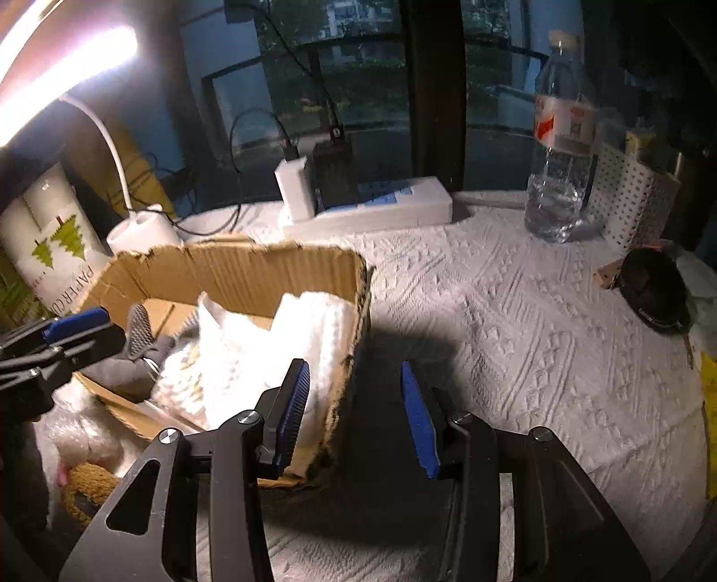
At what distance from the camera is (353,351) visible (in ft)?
0.36

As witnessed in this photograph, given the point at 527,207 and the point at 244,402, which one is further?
the point at 527,207

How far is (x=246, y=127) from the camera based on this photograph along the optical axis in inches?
13.74

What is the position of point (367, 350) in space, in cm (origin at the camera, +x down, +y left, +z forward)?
(4.0, -0.9, 18.6)

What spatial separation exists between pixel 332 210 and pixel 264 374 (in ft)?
0.65

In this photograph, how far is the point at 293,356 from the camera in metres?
0.13

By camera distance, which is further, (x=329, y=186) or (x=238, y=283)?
(x=329, y=186)

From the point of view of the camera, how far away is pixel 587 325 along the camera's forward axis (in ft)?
0.54

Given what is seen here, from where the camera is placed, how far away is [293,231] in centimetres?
28.3

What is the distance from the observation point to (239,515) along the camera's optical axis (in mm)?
41

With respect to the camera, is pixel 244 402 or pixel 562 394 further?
pixel 562 394

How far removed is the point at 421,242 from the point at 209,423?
0.23 meters

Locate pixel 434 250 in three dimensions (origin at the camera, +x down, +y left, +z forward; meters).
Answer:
(-0.039, -0.075, 0.251)

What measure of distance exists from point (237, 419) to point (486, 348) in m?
0.16

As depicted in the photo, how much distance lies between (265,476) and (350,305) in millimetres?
84

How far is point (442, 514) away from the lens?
0.348 feet

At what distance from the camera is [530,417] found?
13.3cm

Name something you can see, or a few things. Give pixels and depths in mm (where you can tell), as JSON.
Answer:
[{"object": "white glove", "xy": [251, 358], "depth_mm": 133}, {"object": "perforated white holder", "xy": [628, 202]}]
